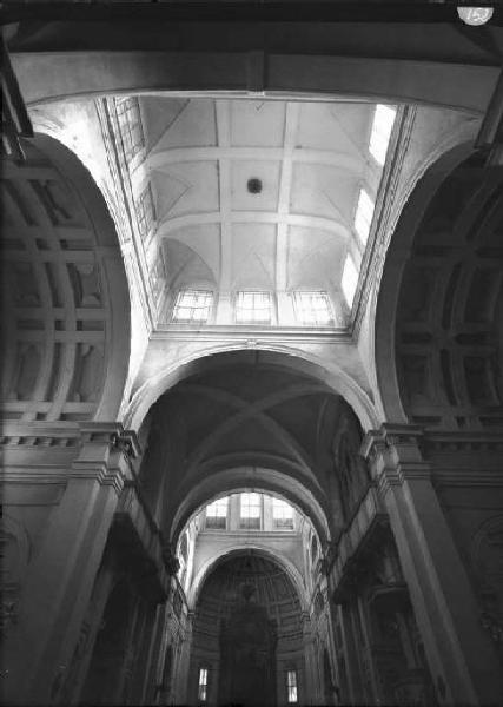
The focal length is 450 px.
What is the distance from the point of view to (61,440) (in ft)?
37.5

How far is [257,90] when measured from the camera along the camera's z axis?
7340 mm

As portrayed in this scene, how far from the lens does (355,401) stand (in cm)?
1279

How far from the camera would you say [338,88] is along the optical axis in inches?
289

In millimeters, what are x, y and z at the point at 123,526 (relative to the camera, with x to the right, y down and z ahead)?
(-3399, 4569, 11805)

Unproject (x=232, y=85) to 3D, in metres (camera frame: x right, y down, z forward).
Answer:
(-0.31, -4.41, 7.34)

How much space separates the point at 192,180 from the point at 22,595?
12.9 metres

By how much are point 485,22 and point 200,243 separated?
12.5 metres

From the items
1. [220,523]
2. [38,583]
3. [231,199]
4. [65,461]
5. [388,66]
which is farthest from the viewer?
[220,523]

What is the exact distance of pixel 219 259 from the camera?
17562 millimetres

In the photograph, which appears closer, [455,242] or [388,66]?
[388,66]

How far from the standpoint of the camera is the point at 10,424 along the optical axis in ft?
38.0

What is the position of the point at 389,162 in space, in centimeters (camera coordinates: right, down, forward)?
(352, -489, 1138)

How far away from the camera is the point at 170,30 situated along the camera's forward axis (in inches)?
262

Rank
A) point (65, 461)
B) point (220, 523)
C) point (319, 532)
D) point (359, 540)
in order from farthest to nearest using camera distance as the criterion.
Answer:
1. point (220, 523)
2. point (319, 532)
3. point (359, 540)
4. point (65, 461)

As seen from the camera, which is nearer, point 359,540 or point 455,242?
point 455,242

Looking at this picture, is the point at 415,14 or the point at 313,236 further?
the point at 313,236

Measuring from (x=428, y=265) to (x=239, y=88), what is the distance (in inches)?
269

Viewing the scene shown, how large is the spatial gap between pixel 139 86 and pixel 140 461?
1113cm

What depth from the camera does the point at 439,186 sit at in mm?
9945

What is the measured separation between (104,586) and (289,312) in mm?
10568

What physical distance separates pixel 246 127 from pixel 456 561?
530 inches

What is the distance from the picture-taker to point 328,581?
1833 centimetres
